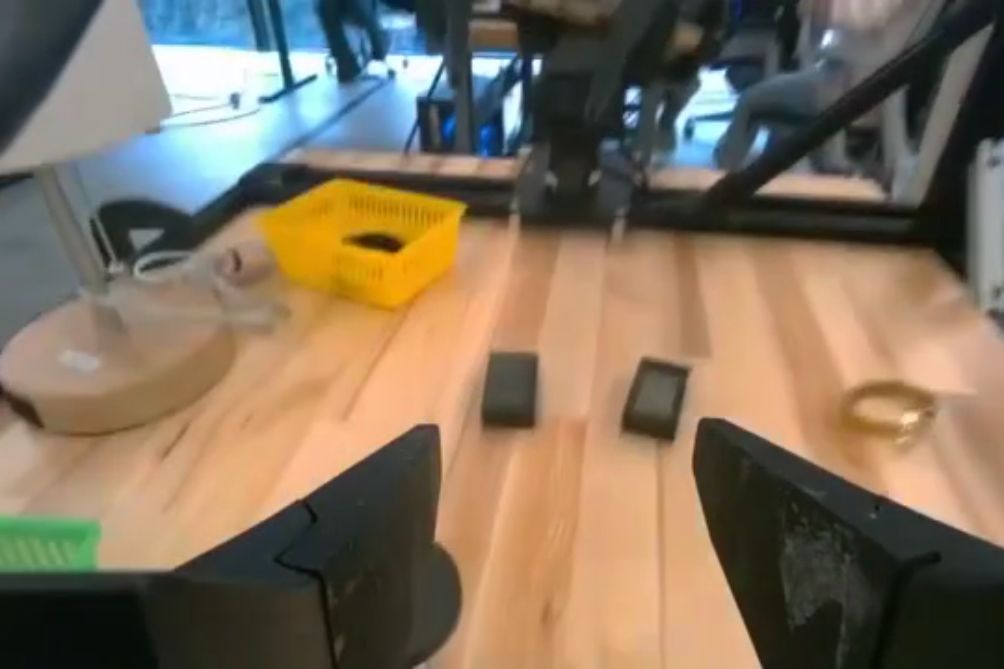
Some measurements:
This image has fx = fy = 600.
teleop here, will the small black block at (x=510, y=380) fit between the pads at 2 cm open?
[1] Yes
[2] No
[2] No
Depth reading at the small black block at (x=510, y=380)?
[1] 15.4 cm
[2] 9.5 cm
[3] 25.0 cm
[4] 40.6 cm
[4] 40.6 cm
